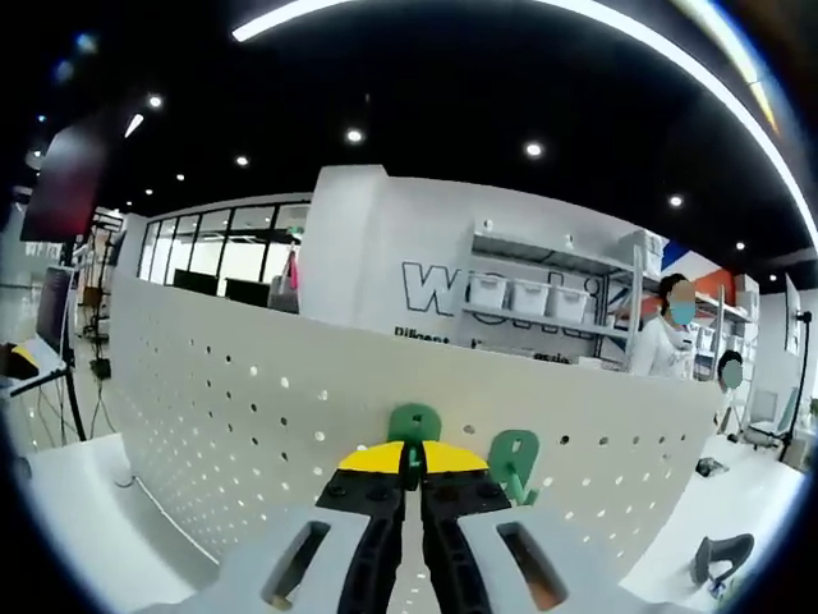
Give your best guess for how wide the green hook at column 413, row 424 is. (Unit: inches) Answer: about 1.0 inches
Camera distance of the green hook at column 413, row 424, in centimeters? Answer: about 12.5 centimeters
